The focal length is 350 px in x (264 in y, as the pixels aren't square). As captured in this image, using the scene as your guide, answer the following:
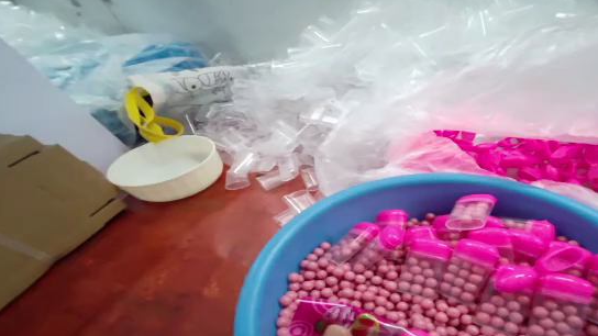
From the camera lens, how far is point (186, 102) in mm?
734

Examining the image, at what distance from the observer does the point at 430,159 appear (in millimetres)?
378

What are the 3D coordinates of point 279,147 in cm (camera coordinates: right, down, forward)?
(-2.9, -4.5, 60.4)

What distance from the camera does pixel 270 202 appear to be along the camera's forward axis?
0.542 metres

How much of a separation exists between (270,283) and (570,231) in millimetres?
280

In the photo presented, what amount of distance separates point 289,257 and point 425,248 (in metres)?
0.129

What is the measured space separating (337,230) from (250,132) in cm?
36.7

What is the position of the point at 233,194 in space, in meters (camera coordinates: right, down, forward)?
(-0.100, 0.059, 0.576)

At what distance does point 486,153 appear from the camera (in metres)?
0.399

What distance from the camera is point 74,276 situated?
0.499 m

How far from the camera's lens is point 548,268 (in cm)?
23.7

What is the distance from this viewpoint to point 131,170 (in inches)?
25.17

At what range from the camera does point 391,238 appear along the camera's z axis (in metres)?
0.294

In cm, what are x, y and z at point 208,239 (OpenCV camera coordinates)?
(-12.2, 13.4, 50.4)

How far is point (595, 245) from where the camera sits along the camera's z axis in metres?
0.256

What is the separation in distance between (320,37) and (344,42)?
7.2 centimetres
